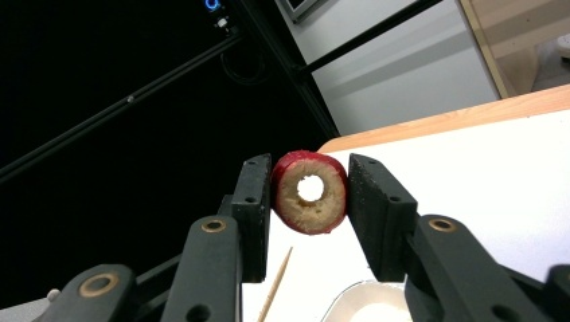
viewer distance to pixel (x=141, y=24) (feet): 4.4
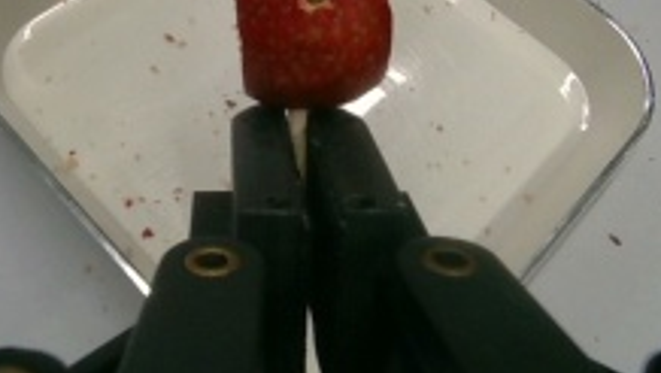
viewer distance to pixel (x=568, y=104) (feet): 0.7
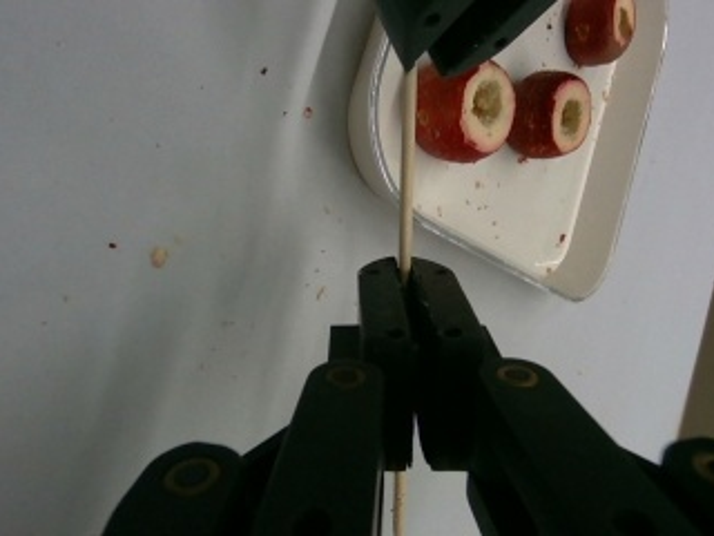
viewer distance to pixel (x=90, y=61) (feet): 0.3
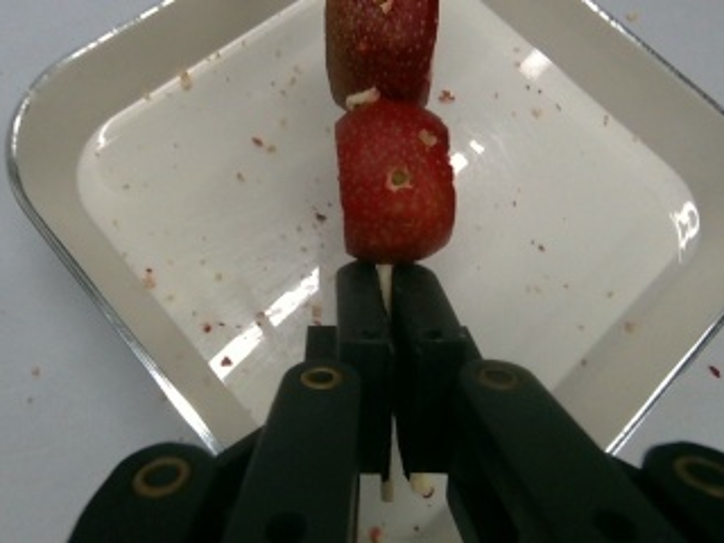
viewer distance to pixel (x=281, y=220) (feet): 0.4
